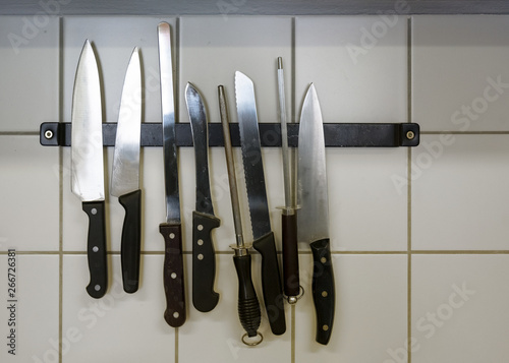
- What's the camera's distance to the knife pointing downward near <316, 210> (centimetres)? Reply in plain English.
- Measured from the camera, the knife pointing downward near <316, 210> is 93.2 cm away.
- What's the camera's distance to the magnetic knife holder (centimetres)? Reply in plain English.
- Measured from the camera, the magnetic knife holder is 93.8 cm away.
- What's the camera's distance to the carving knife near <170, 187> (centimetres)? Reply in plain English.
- Measured from the camera, the carving knife near <170, 187> is 93.0 cm away.
